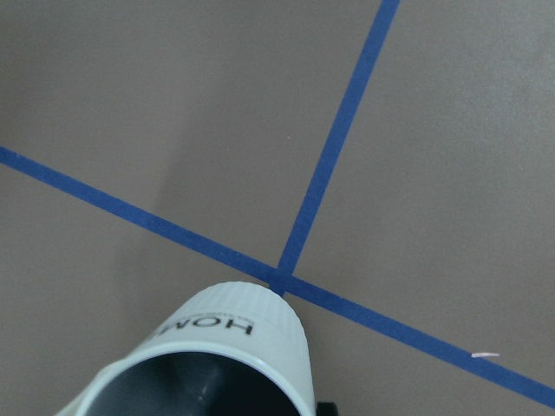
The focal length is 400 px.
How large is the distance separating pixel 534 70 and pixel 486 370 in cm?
16.9

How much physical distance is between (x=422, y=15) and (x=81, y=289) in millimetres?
260

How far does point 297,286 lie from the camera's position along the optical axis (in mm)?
233

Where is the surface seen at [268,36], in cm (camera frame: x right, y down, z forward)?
(-0.6, -10.2, 23.9)

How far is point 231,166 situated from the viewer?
239 mm

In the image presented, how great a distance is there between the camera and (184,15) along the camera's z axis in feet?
0.805

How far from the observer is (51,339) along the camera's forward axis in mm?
248

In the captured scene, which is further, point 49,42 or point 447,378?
point 49,42

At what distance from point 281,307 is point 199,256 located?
77 mm

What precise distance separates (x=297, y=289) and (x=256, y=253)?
0.031 meters

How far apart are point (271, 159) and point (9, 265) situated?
7.04 inches

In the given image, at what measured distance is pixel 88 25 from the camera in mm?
252

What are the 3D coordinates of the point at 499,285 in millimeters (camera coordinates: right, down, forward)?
(122, 44, 221)

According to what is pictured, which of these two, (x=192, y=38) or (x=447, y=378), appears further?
(x=192, y=38)

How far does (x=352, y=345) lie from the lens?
229mm

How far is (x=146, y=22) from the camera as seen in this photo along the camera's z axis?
248 mm

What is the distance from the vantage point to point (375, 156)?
0.757 ft

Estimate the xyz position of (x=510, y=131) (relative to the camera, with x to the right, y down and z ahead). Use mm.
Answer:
(129, -42, 223)

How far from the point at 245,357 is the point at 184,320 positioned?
0.035 metres

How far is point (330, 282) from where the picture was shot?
9.10 inches

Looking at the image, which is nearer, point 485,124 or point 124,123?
point 485,124
